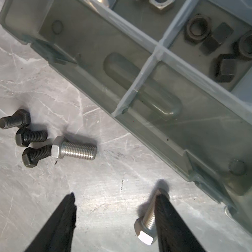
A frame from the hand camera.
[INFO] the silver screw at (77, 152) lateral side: left
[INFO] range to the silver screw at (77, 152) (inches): 7.8
